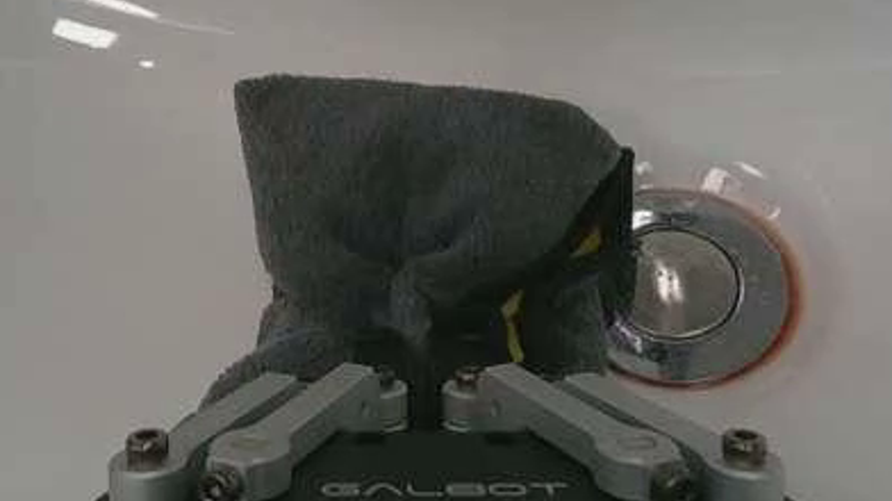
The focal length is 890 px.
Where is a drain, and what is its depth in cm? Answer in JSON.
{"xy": [706, 315], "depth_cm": 22.9}
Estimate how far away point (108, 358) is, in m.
0.27
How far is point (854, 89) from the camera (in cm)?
23.3
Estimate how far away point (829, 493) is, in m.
0.21
